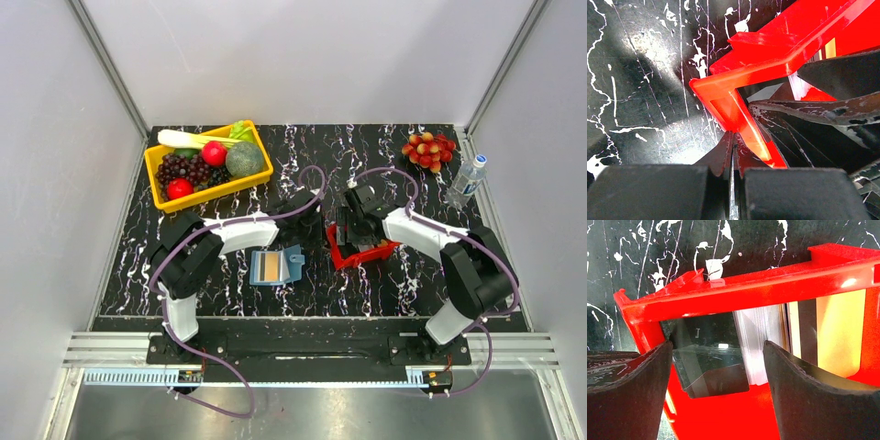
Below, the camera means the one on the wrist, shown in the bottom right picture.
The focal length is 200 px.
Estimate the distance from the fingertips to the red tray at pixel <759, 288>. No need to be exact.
8 cm
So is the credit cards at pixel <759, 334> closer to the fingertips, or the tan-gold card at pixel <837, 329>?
the credit cards
